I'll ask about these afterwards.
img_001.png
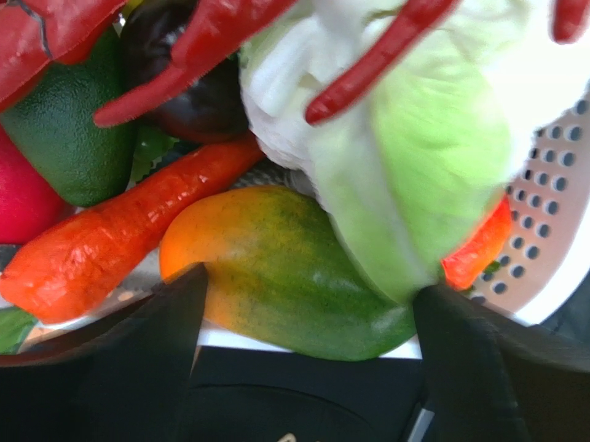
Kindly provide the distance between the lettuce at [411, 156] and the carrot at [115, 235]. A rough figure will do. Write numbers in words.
Five inches
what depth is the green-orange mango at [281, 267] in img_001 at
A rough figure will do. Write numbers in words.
Six inches
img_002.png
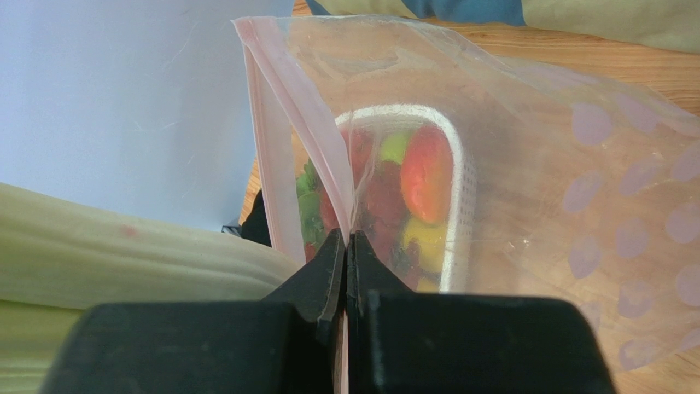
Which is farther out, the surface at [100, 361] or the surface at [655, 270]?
The surface at [655, 270]
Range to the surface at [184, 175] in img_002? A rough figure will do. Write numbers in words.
Thirty-one inches
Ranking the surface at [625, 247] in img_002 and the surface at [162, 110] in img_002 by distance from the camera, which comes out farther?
The surface at [162, 110] in img_002
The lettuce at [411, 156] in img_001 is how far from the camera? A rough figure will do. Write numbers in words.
Four inches
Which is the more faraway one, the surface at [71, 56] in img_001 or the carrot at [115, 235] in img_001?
The carrot at [115, 235] in img_001
